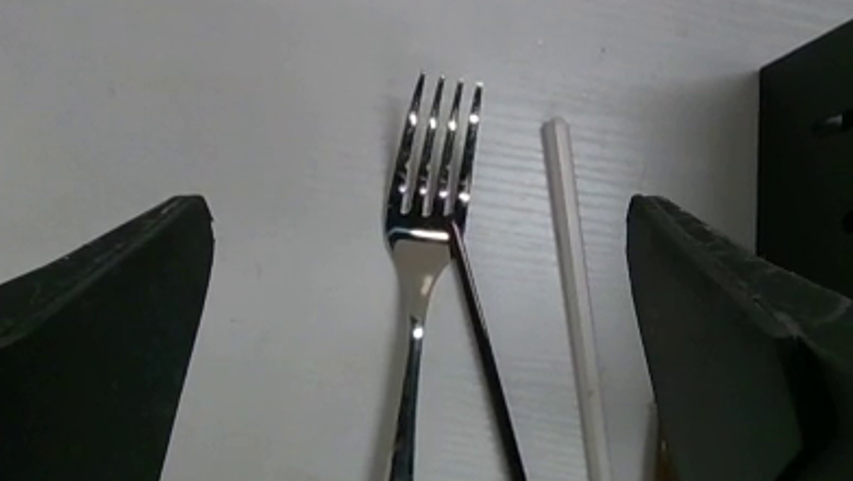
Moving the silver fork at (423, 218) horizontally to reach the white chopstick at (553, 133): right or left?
right

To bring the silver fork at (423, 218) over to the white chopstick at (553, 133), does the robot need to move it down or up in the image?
up

